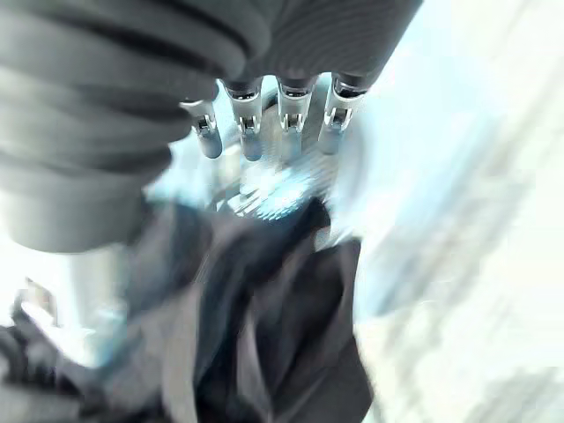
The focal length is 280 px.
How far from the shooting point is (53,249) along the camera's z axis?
0.151 metres

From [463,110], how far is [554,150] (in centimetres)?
21.2

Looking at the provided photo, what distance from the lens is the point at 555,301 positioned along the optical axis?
0.476 m

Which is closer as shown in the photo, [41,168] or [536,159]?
[41,168]

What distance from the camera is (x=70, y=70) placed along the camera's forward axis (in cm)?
6.0

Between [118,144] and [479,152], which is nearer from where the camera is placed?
[118,144]

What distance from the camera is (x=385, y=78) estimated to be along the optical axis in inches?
15.22

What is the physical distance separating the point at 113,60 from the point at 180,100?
2.5 cm

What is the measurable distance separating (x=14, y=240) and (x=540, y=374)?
73.6 cm

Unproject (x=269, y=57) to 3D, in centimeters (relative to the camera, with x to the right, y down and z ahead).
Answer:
(0.1, -4.8, 8.0)

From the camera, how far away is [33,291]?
6.73 inches

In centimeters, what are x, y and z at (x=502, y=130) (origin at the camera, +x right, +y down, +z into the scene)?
(44.4, -17.6, 52.1)

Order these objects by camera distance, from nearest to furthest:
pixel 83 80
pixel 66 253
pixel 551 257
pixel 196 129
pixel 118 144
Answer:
pixel 83 80, pixel 118 144, pixel 66 253, pixel 196 129, pixel 551 257

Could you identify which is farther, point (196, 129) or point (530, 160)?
point (530, 160)

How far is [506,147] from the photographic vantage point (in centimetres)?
53.5

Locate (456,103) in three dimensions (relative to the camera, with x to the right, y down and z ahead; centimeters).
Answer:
(31.4, -20.0, 46.0)

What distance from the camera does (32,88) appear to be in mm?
63

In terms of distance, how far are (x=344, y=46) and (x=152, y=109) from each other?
6.3 cm

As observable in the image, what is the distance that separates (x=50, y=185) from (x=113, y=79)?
0.274 feet

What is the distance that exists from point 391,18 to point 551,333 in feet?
2.150

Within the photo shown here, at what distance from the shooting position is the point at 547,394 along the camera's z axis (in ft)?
1.510

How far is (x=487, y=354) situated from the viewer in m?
0.541

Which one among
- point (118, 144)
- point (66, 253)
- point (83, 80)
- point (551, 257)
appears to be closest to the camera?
point (83, 80)
